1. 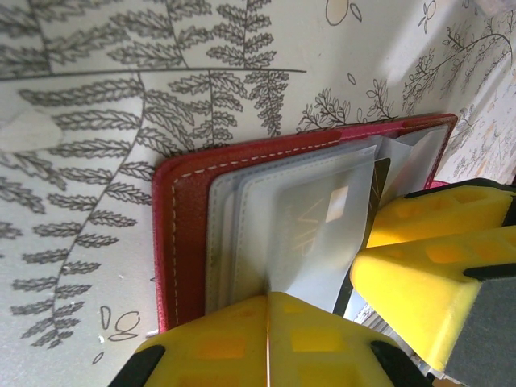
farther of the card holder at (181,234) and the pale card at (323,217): The pale card
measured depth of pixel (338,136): 9.2 centimeters
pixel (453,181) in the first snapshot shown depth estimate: 24.2 centimeters
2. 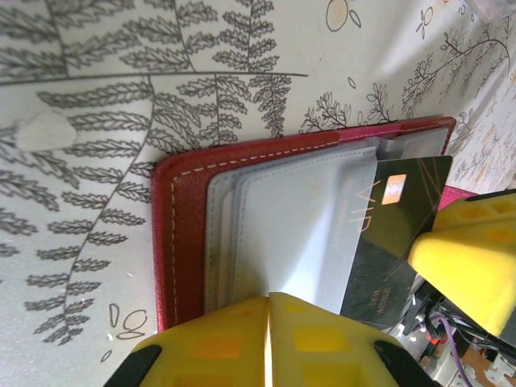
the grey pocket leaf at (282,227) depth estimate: 8.7 centimeters
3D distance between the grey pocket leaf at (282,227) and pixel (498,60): 19.0 centimeters
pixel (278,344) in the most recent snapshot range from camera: 6.3 centimeters
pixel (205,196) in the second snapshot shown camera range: 6.6 centimeters
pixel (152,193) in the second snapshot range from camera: 6.0 centimeters
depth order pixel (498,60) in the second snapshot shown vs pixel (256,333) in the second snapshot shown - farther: Pixel (498,60) in the second snapshot shown
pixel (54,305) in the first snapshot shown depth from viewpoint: 5.7 centimeters
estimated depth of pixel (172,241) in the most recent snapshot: 6.5 centimeters
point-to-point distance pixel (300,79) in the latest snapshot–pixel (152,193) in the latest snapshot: 4.5 centimeters
